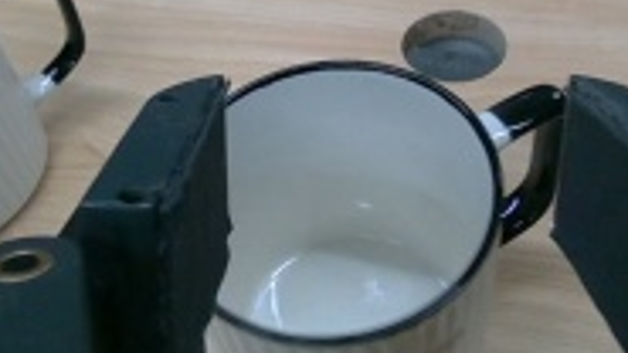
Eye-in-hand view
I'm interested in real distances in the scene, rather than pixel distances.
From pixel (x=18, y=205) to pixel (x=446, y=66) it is 7.8 inches.
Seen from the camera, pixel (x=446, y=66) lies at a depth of 13.4 inches.
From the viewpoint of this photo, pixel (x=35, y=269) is 2.6 inches away.
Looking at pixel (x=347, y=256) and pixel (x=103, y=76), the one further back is pixel (x=103, y=76).
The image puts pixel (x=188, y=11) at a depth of 15.2 inches.
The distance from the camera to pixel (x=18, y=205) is 12.3 inches.
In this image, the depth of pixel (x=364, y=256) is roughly 10.4 inches.
